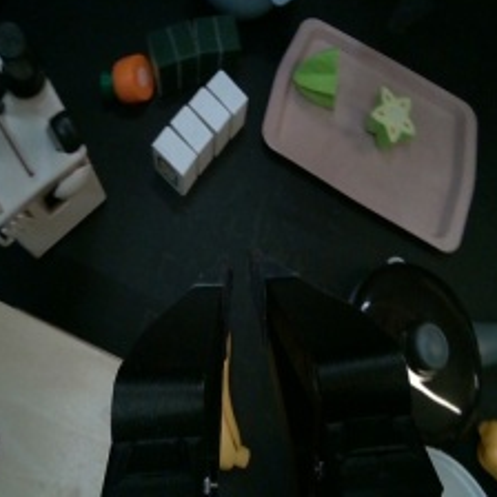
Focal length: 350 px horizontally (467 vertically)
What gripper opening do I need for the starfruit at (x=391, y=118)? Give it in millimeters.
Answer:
40 millimeters.
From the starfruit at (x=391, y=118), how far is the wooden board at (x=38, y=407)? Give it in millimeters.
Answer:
328 millimeters.
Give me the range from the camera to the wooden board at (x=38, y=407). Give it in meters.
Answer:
0.177 meters.
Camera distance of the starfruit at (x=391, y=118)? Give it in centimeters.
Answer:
33.1 centimeters.
